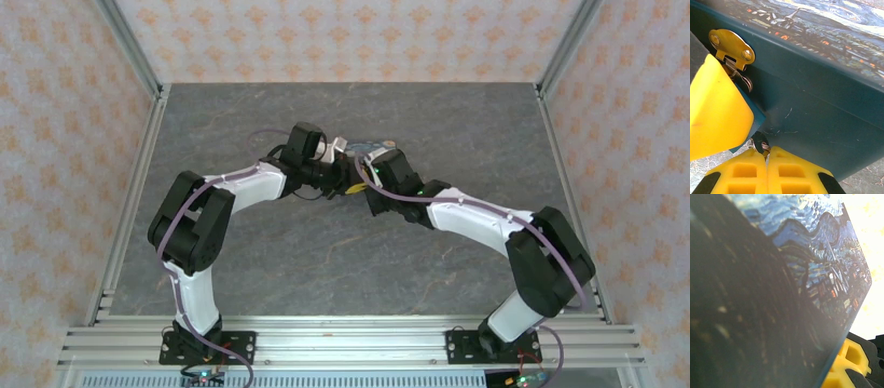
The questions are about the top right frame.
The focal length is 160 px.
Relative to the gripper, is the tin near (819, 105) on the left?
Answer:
no
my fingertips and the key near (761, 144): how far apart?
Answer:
0.3 inches
